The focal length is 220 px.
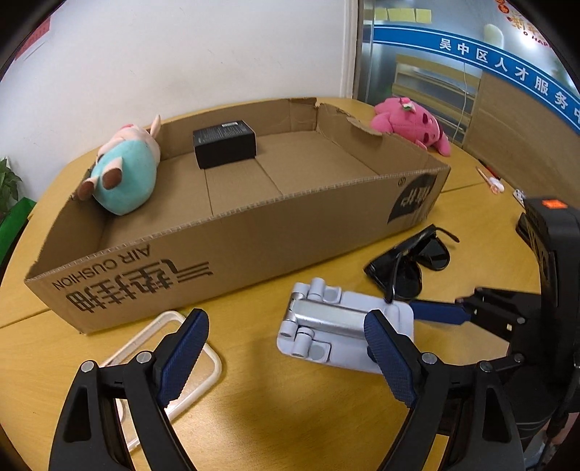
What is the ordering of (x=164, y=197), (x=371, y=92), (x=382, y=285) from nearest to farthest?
(x=382, y=285) < (x=164, y=197) < (x=371, y=92)

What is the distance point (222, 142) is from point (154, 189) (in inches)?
5.03

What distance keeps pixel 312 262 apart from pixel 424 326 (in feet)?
0.401

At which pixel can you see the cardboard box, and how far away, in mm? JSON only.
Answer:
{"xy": [231, 254], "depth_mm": 152}

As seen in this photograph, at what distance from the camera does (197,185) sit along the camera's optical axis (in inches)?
11.53

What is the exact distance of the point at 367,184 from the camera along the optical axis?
0.155 m

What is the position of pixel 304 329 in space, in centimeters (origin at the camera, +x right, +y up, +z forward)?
(1.3, -5.6, 15.2)

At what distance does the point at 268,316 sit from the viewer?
17.5 cm

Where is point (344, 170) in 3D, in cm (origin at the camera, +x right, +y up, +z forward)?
(9.0, 12.5, 32.4)

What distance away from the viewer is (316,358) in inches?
5.59

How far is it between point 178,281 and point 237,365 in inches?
2.98

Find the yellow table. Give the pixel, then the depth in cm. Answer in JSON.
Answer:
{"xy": [275, 412], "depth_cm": 12.5}

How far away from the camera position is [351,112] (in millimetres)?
659

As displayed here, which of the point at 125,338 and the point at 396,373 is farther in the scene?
the point at 125,338

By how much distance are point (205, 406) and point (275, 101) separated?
0.496 metres

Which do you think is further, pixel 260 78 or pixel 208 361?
pixel 260 78

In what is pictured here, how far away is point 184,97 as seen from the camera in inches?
25.17

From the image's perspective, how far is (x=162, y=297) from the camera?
0.152 meters

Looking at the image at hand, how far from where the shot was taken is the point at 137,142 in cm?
22.1
